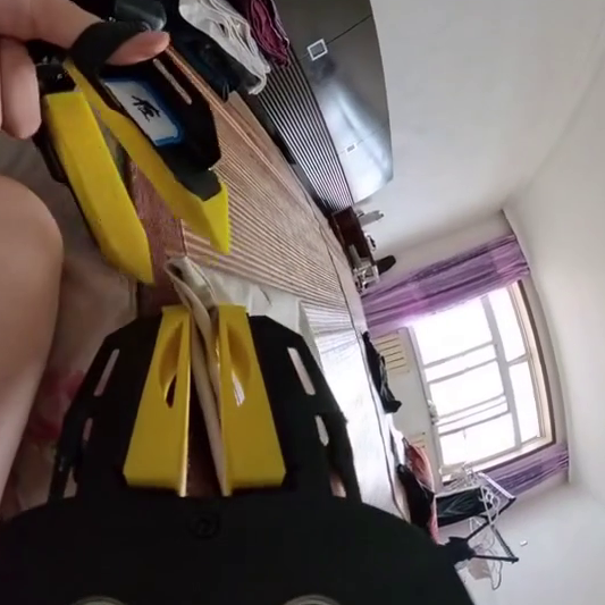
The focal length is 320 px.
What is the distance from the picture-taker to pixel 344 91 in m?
2.418

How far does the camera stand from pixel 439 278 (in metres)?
7.045

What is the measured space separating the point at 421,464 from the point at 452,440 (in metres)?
4.558

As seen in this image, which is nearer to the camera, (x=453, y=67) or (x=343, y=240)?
(x=453, y=67)

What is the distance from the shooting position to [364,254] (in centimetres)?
495.0

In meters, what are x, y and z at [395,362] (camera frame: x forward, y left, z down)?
(7.595, -2.230, 1.404)

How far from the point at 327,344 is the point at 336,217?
377.1cm

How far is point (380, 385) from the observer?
278.6cm

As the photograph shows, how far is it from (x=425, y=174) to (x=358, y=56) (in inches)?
108.16

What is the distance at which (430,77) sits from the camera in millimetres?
2725

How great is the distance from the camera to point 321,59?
198.9 cm

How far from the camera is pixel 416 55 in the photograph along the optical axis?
240.5 centimetres

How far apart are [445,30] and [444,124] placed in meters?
1.418

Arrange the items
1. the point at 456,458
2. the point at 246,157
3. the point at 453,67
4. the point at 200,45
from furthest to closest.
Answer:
the point at 456,458
the point at 453,67
the point at 246,157
the point at 200,45

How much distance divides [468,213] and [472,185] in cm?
117.4

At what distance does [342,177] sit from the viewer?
3.782 m

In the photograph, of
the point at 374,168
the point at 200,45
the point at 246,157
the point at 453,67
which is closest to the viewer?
the point at 200,45

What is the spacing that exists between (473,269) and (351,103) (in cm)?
537.5

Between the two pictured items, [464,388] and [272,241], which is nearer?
[272,241]

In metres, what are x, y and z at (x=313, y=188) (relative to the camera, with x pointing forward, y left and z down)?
(3.757, -0.181, -1.343)

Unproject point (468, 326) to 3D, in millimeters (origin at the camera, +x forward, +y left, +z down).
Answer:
(7070, -3806, 579)

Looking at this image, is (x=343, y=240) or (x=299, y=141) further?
(x=343, y=240)

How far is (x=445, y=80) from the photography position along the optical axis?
2.792 metres
